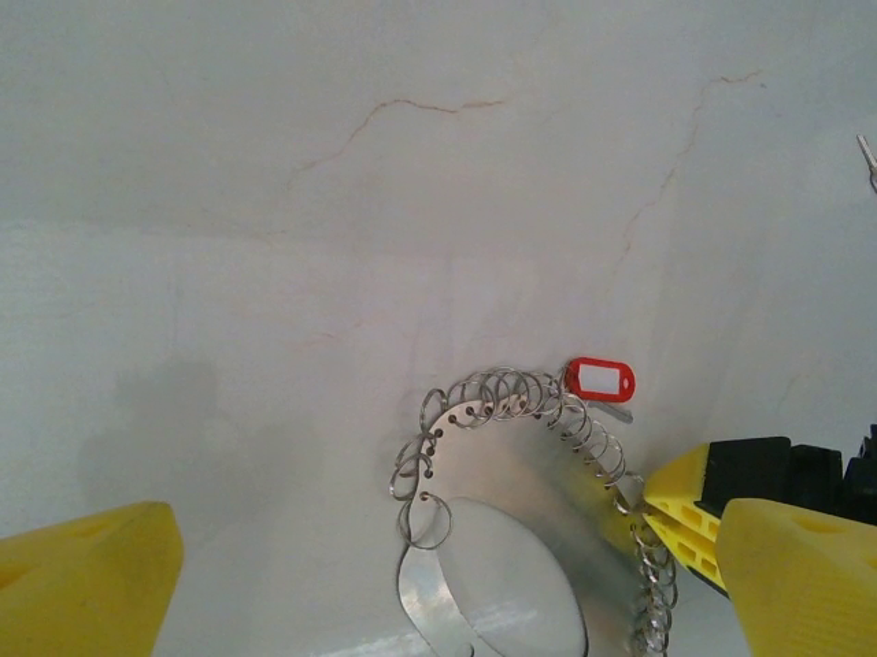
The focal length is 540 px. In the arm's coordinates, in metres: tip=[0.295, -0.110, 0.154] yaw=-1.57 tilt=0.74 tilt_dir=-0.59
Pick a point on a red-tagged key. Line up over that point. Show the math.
Red-tagged key: at (595, 379)
Going straight down, the gripper lands at: (291, 461)
Gap right in the image ≈ 0.157 m
Gap up in the image ≈ 0.035 m
Image right, in the arm's axes = (cos(yaw), sin(yaw)) = (cos(-1.57), sin(-1.57)) = (0.001, -1.000)
Image up, in the arm's axes = (-sin(yaw), cos(yaw)) = (1.000, 0.001)
Move = gap right × image right + gap up × image up = 0.157 × (0.001, -1.000) + 0.035 × (1.000, 0.001) = (0.035, -0.157) m
New position = tip + move = (0.295, -0.110) + (0.035, -0.157) = (0.330, -0.267) m
Distance to move = √(0.035² + (-0.157)²) = 0.161 m
Already lined up (within 0.02 m)? 0.161 ≥ 0.02, so no
